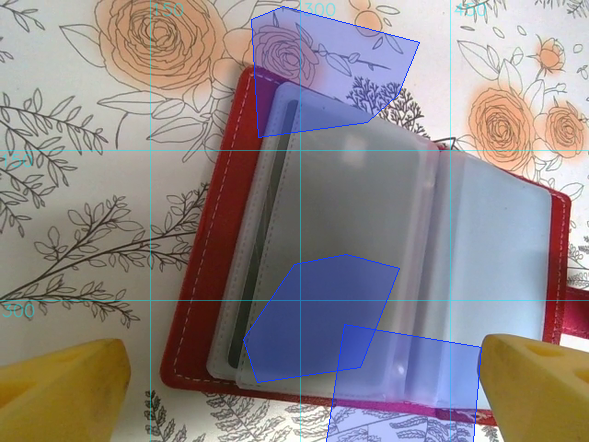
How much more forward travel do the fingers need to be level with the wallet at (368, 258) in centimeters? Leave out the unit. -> 3.7
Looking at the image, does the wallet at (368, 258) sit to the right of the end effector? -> yes
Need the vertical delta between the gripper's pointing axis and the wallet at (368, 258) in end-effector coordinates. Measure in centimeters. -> up by 0.6
